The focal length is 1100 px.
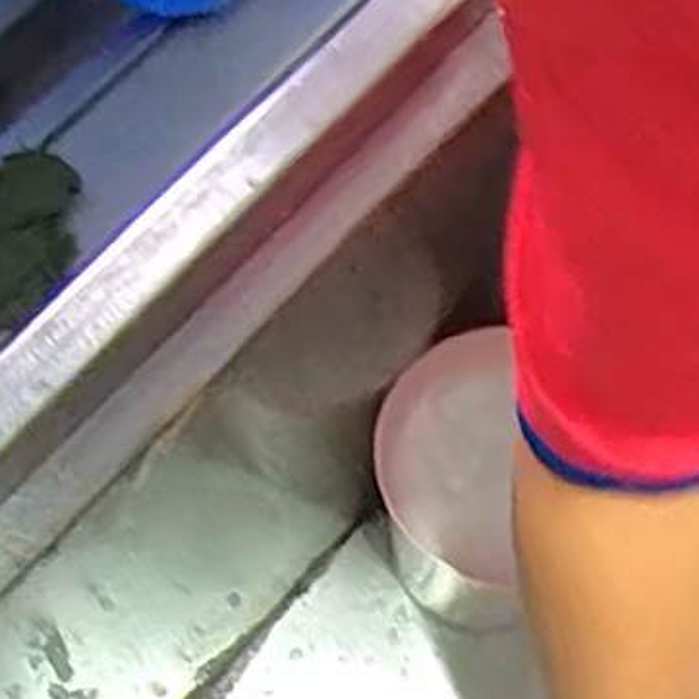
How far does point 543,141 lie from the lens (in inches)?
10.14

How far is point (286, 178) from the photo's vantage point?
400 mm

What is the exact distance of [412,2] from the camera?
434 mm

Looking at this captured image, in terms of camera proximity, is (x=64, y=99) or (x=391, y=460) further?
(x=64, y=99)

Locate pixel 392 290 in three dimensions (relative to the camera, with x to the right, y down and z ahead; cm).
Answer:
(2.0, -2.7, 51.3)

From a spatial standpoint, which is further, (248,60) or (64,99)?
(248,60)

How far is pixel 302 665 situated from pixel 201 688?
0.229 ft

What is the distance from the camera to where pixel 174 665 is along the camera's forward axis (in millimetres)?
748

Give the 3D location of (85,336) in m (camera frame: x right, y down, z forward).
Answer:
(-0.088, -0.004, 0.366)

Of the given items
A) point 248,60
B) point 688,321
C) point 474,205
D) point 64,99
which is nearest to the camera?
point 688,321

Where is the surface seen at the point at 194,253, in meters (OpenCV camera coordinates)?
(-0.054, -0.033, 0.381)

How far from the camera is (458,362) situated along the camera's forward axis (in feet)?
2.102

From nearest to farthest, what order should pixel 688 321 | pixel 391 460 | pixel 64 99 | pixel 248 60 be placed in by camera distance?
pixel 688 321, pixel 391 460, pixel 64 99, pixel 248 60

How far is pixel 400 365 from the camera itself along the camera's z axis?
608 millimetres

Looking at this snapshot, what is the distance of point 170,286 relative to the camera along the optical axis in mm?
378

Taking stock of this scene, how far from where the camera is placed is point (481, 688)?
740 mm

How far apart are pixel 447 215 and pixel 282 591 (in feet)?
1.224

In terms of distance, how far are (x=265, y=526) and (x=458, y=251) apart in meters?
0.307

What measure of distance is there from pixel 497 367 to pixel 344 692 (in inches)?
9.84

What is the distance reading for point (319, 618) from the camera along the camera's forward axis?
747mm

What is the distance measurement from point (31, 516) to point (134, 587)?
39.3cm

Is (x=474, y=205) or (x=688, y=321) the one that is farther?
(x=474, y=205)

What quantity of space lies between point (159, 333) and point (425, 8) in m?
0.163
